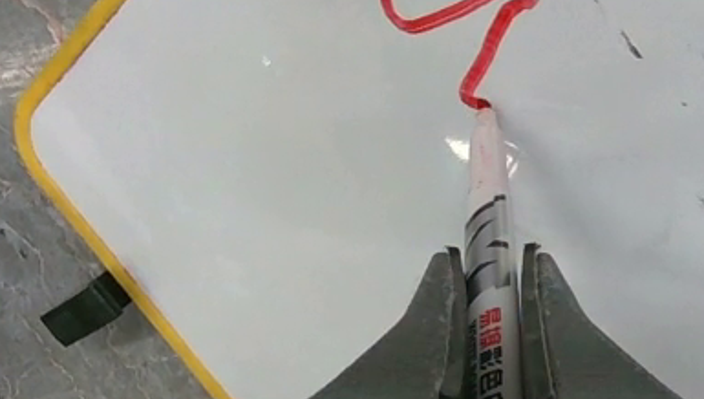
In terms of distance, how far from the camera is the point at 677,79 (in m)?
0.160

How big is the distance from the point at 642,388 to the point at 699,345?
117 mm

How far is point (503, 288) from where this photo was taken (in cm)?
11.6

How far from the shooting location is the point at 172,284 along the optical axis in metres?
0.265

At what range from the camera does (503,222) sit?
15.0 cm

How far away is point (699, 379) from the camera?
18.5 cm

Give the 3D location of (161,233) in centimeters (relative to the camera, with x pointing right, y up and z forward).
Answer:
(-5.6, -1.0, 25.7)

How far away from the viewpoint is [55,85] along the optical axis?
254mm

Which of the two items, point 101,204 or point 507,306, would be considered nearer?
point 507,306

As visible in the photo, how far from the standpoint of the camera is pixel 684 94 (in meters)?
0.161

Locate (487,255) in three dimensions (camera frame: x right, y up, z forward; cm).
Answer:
(2.4, -1.0, 13.5)

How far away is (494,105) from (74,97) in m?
0.132

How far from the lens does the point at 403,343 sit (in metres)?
0.098

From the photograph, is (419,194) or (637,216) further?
(419,194)

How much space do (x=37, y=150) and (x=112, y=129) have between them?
34 mm

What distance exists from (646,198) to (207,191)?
0.127 meters

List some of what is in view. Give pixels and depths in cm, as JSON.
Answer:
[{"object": "marker", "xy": [483, 178], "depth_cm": 16.4}, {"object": "whiteboard", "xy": [617, 215], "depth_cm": 18.0}]

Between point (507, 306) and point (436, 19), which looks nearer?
point (507, 306)
